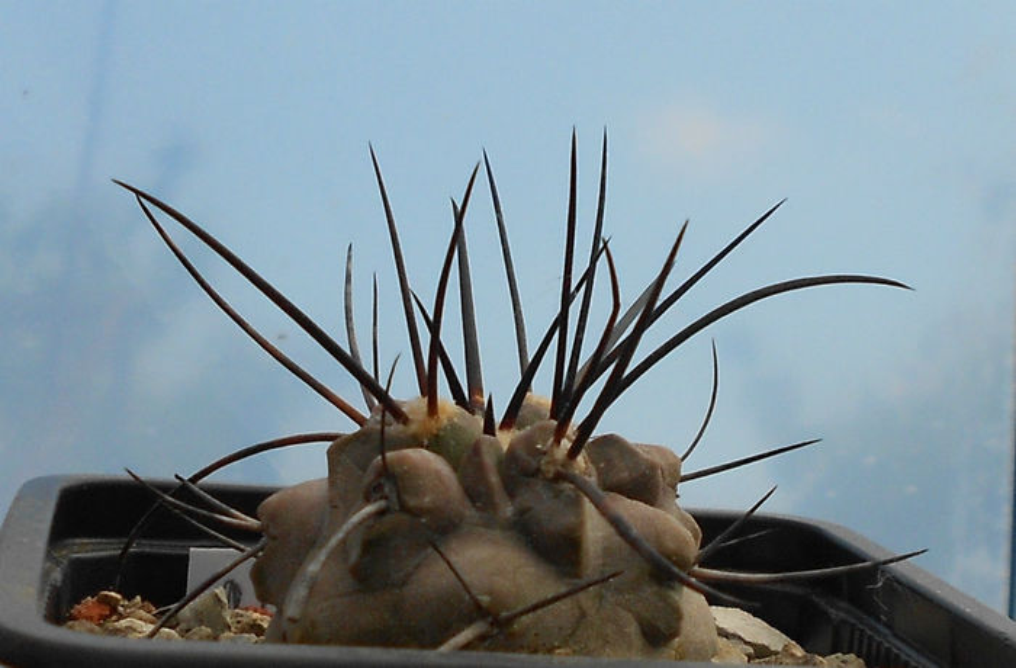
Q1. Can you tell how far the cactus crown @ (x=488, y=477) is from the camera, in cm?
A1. Around 16.8 cm.

